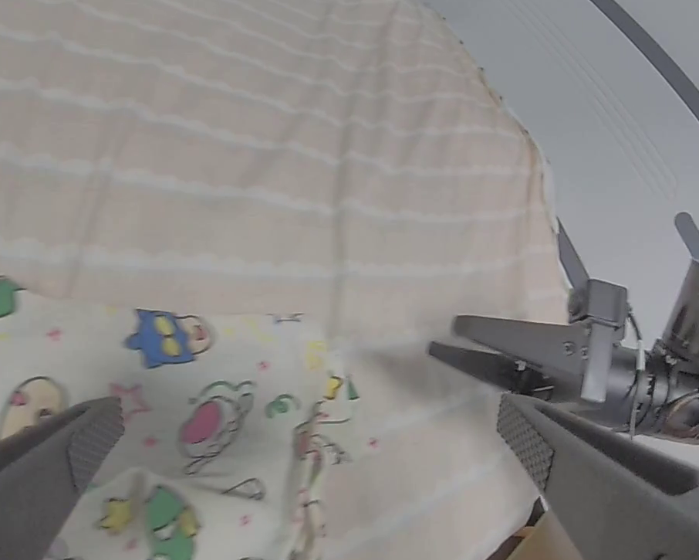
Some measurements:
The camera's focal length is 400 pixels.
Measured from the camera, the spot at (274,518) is 22.1 cm away.
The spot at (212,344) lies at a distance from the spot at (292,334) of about 5.7 cm.
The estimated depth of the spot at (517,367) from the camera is 30.0 cm.
